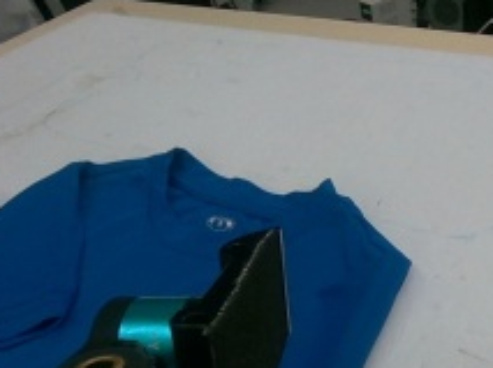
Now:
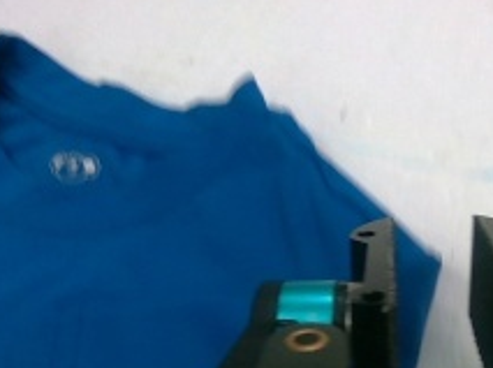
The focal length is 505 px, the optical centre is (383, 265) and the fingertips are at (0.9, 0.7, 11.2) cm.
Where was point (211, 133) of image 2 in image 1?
[302, 207]
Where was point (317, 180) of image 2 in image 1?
[364, 235]
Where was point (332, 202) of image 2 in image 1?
[372, 247]
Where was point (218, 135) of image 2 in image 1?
[306, 209]
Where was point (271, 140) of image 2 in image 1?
[339, 211]
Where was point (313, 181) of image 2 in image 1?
[362, 236]
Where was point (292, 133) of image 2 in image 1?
[352, 208]
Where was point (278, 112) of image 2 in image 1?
[344, 196]
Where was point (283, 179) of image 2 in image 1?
[346, 232]
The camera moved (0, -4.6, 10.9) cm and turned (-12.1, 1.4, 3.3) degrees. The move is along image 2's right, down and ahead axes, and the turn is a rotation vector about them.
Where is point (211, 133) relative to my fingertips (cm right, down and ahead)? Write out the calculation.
Same point in image 1: (302, 207)
Lens distortion: small
Without the rotation = (302, 207) rotated by (12.1, -1.4, -3.3) degrees = (279, 100)
Parallax in x = 279 - 211 = 68 px
Pixels from centre = 279 - 383 = -104 px
Depth = (focal length * move right - pixels from centre * move ahead) / parallax = (505 * 0 - (-104) * 10.9) / 68 = (0 - (-1133.6)) / 68 = 1133.6 / 68 = 16.7 cm
Right of the camera = (x - centre x) * depth / focal length = (211 - 383) * 16.7 / 505 = -5.7 cm
Down from the camera = (y - centre y) * depth / focal length = (133 - 265) * 16.7 / 505 = -4.4 cm
Offset = (right, down, depth) - fingertips = (-5.7, -4.4, 16.7) - (0.9, 0.7, 11.2) = (-6.6, -5.1, 5.5) cm
If I closed now, would that point be between the fingertips? no
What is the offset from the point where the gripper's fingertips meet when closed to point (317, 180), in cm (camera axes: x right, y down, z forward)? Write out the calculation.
Same point in image 1: (364, 235)
Lens distortion: small
Without the rotation = (364, 235) rotated by (12.1, -1.4, -3.3) degrees = (346, 126)
Parallax in y = 126 - 180 = -54 px
Pixels from centre = 126 - 265 = -139 px
Depth = (focal length * move down - pixels from centre * move ahead) / parallax = (505 * (-4.6) - (-139) * 10.9) / (-54) = (-2323 - (-1515.1)) / (-54) = -807.9 / (-54) = 15.0 cm
Right of the camera = (x - centre x) * depth / focal length = (317 - 383) * 15.0 / 505 = -2.0 cm
Down from the camera = (y - centre y) * depth / focal length = (180 - 265) * 15.0 / 505 = -2.5 cm
Offset = (right, down, depth) - fingertips = (-2.0, -2.5, 15.0) - (0.9, 0.7, 11.2) = (-2.9, -3.2, 3.8) cm
If I closed now, would that point be between the fingertips? no
